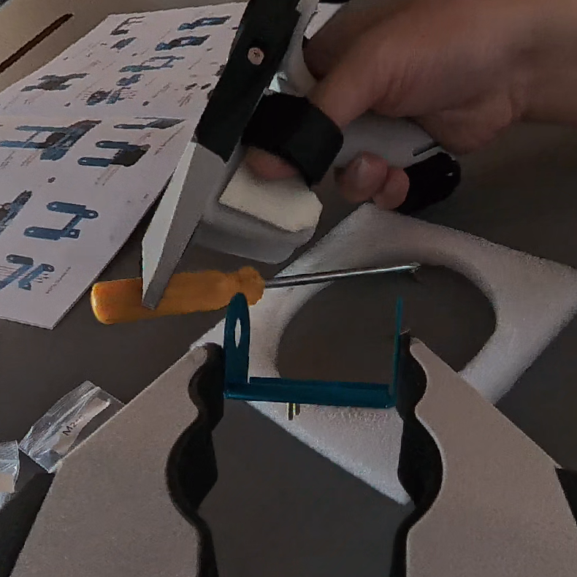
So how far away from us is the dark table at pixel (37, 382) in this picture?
It's about 0.285 m away.
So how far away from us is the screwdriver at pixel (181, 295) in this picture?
It's about 0.249 m away.
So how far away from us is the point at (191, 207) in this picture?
It's about 0.237 m away.
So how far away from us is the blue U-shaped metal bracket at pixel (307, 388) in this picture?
It's about 0.141 m away.
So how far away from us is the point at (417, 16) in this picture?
It's about 0.253 m away.
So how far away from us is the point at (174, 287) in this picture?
It's about 0.248 m away.
